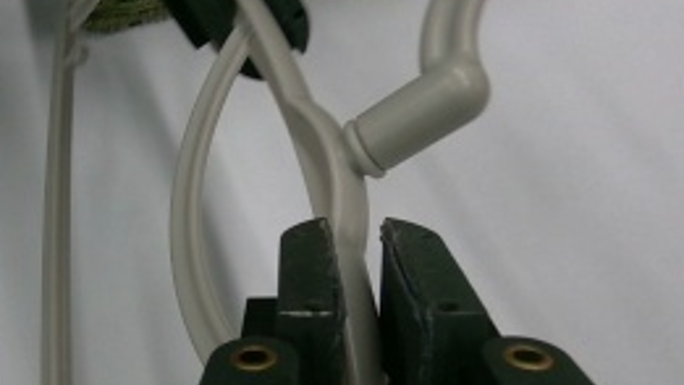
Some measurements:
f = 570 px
Q: From where the camera is, is the point at (590, 98) the more distant one compared to the point at (530, 257)?
A: yes
Q: Based on this photo, what's the distance between the point at (79, 312) and the point at (590, 98)?
A: 10.9 inches
Q: Give the depth of the point at (79, 312) relative to the camera.
A: 9.2 inches
Q: Report the point-to-point distance between the point at (381, 37) and the point at (609, 367).
A: 8.3 inches
Q: How far away from the viewer does the point at (630, 318) sit?
A: 9.6 inches
Q: Need to know the nearer one: the point at (399, 3) or the point at (609, 367).
A: the point at (609, 367)
Q: From this vantage point, how far off is the point at (381, 37)?
A: 13.3 inches
